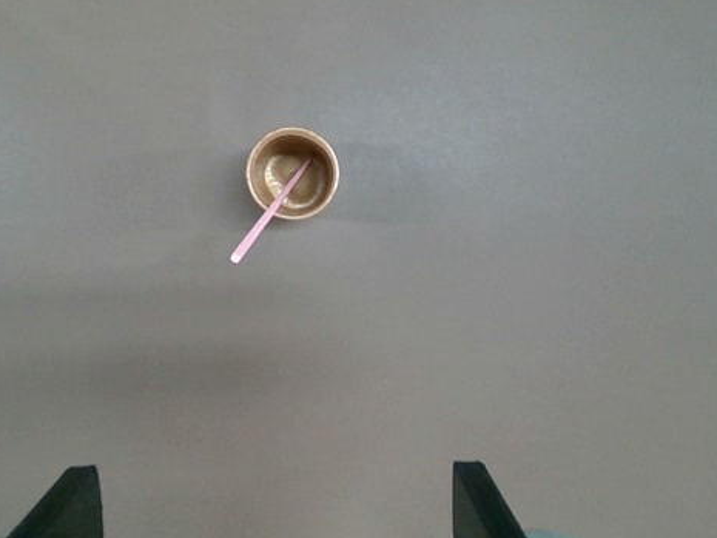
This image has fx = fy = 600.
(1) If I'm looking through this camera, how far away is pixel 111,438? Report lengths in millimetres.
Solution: 658 millimetres.
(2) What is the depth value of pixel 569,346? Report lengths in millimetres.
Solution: 677 millimetres.
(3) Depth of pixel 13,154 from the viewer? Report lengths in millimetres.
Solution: 615 millimetres.
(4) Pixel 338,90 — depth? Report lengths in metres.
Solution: 0.628 metres.
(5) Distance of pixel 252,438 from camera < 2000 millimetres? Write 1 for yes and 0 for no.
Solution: 1
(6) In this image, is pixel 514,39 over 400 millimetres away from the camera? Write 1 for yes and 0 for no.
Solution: 1
